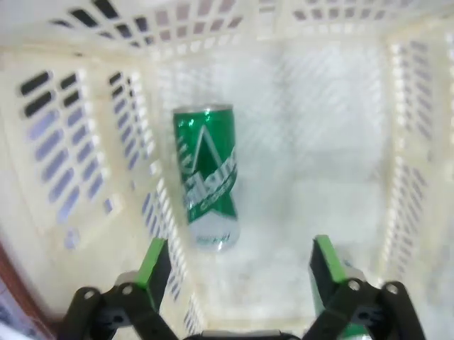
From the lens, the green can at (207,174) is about 204 mm away.
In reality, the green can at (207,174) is 46 mm wide.
